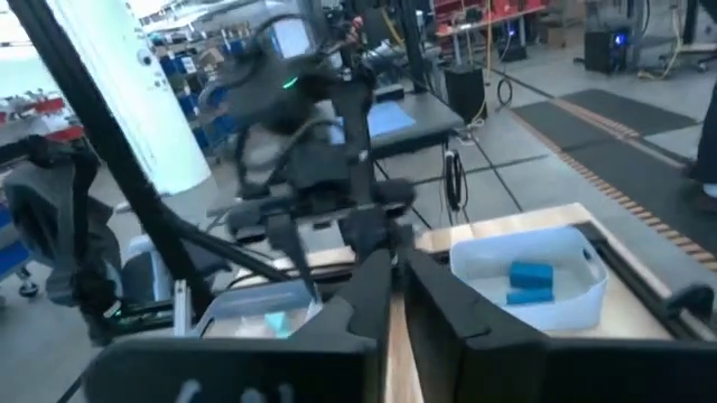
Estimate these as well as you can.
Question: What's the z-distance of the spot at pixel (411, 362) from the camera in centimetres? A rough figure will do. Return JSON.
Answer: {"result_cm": 52}

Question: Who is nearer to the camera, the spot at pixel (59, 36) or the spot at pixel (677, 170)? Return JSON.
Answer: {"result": "spot at pixel (59, 36)"}

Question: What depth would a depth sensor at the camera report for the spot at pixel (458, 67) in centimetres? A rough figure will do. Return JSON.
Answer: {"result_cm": 376}

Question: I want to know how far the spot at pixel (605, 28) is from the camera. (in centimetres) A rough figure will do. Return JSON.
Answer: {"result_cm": 413}

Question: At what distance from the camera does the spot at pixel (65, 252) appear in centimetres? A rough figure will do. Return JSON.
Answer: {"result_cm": 71}

